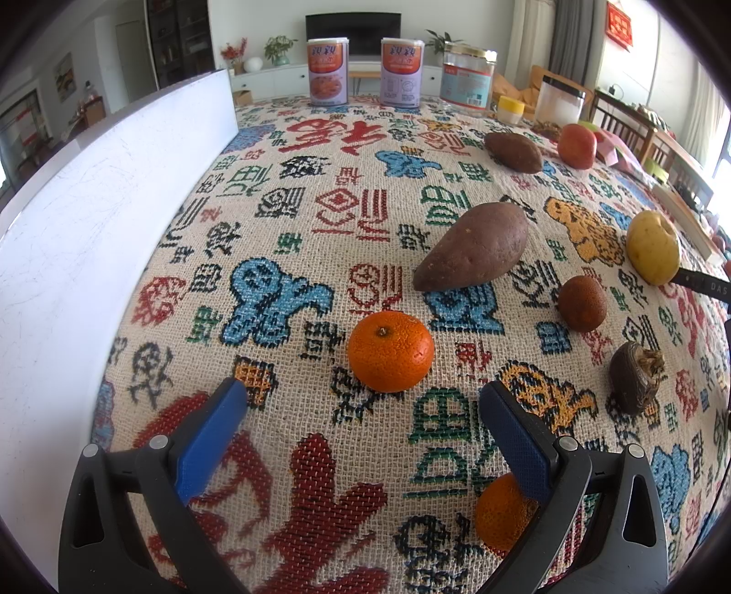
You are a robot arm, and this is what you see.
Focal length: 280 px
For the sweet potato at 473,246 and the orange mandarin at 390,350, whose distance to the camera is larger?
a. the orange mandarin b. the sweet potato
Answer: b. the sweet potato
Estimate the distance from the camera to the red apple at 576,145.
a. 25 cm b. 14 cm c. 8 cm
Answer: a. 25 cm
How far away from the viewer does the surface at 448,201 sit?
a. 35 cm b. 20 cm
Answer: b. 20 cm
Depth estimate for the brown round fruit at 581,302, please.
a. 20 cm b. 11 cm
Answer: b. 11 cm
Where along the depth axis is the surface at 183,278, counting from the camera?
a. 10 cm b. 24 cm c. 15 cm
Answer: c. 15 cm
